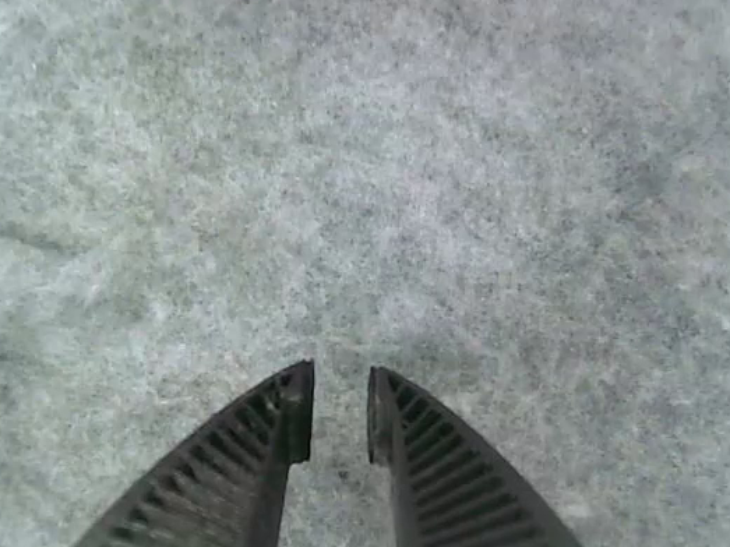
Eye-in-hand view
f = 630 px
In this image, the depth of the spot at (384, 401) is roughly 120 millimeters.
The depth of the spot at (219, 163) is 149 millimeters.
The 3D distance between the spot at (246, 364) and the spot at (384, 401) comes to 37 millimeters.
